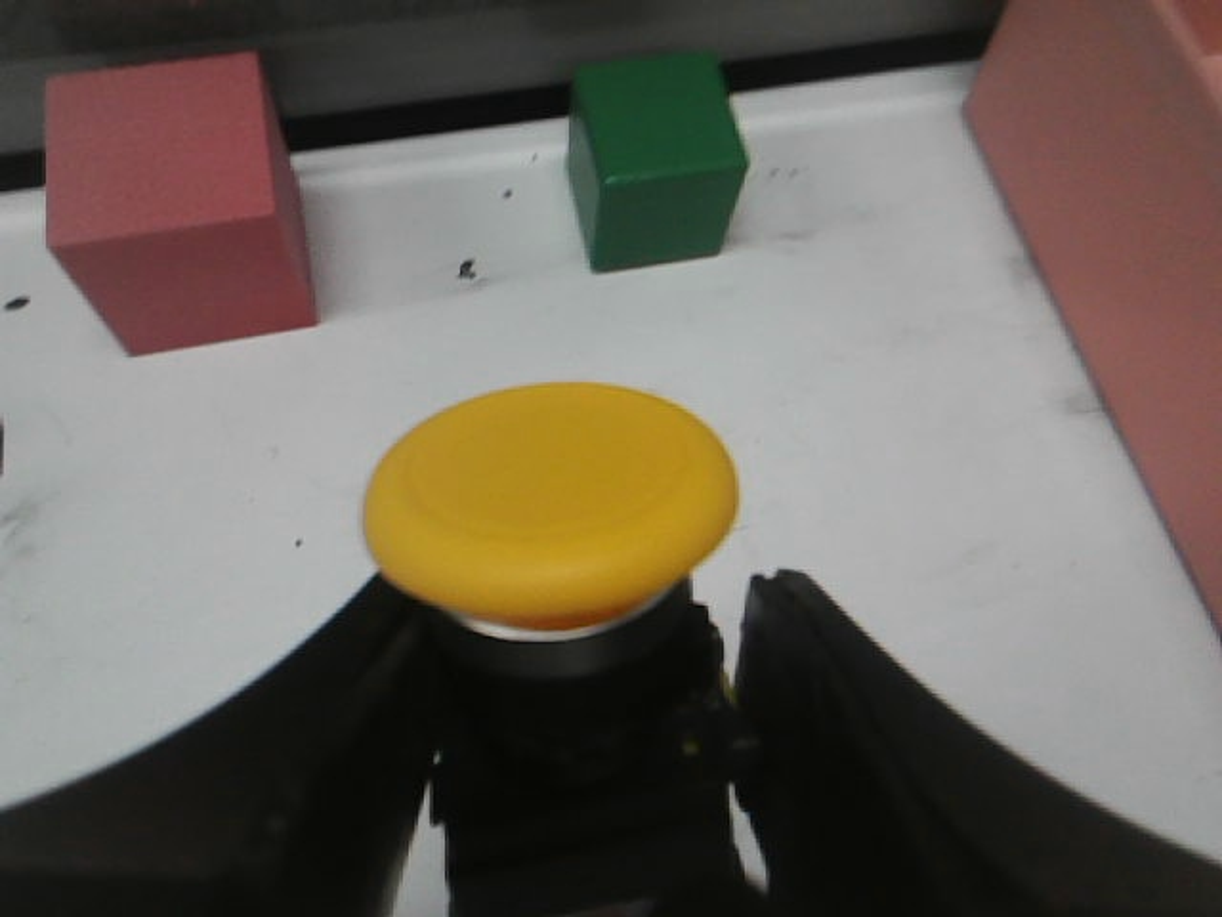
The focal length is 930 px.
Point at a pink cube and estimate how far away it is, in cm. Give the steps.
Position in the image: (176, 228)
Edges: (152, 66), (191, 345)
Span in the image = sqrt((191 - 152)^2 + (345 - 66)^2) = 282 px
Actual span ≈ 8.3 cm
Distance from the camera = focal length * actual span / span in the image = 930 * 8.3 / 282 = 27.4 cm
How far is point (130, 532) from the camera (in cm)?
28.0
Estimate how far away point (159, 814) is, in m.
0.07
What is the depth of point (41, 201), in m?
0.33
